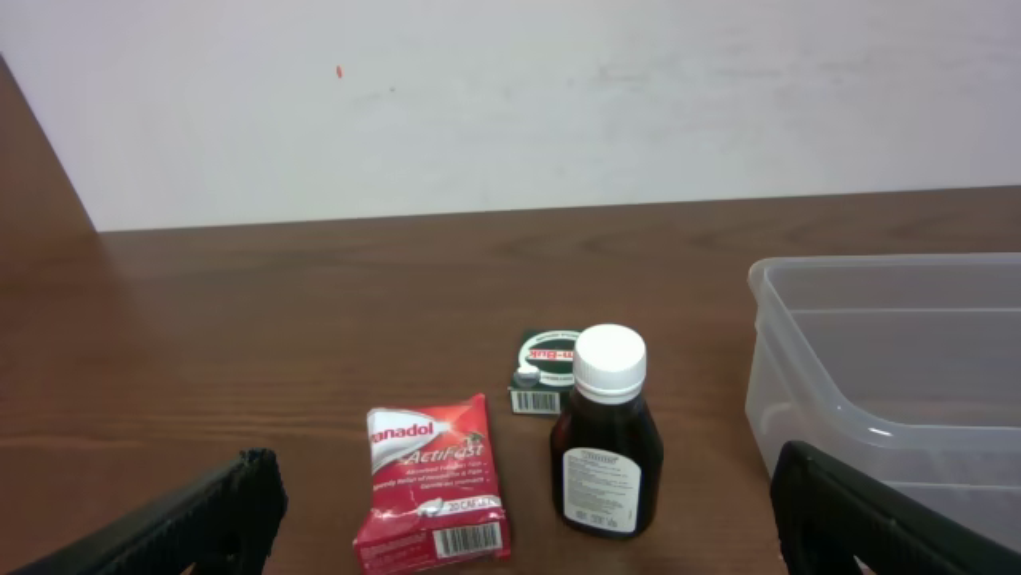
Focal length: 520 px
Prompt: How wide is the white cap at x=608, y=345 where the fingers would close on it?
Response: 29 mm

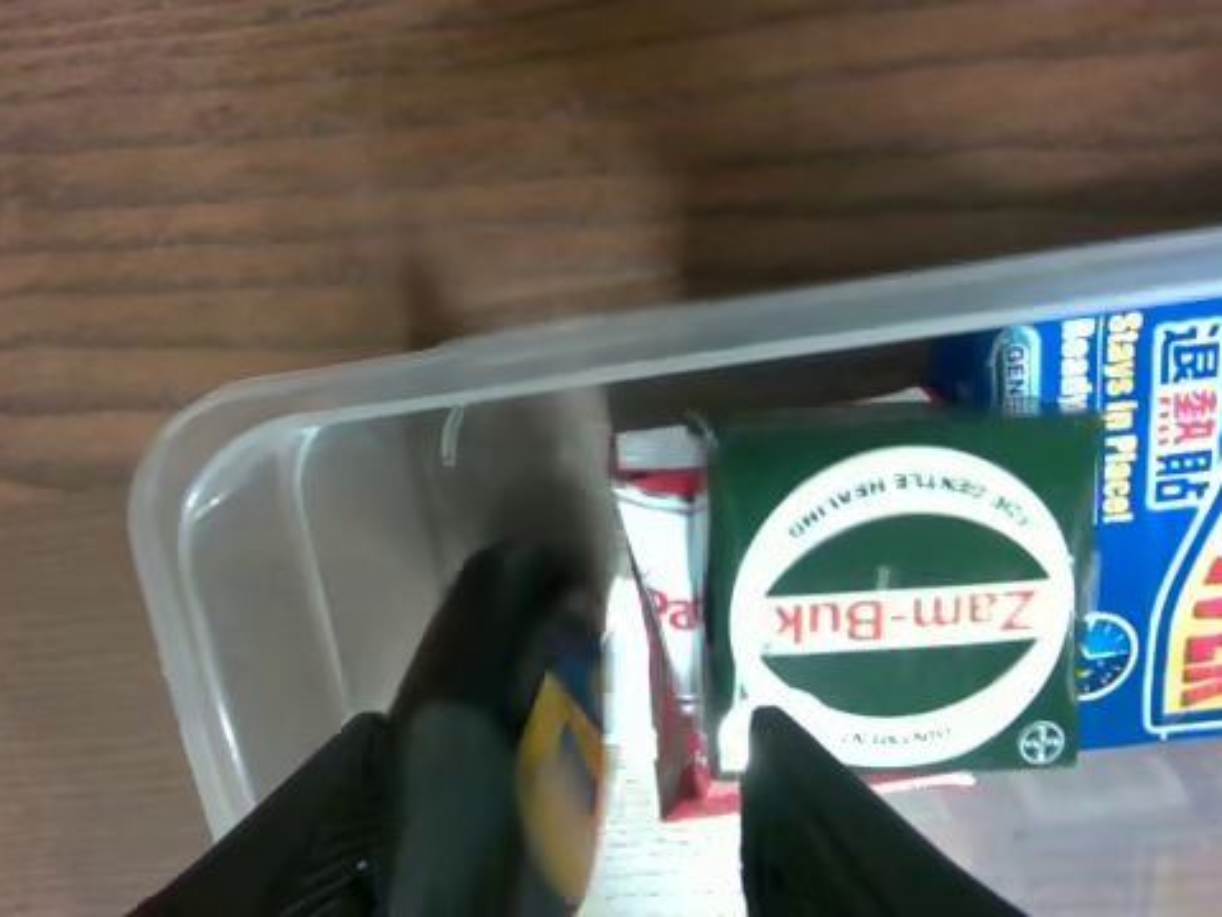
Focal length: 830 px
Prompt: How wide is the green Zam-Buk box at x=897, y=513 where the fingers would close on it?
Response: 61 mm

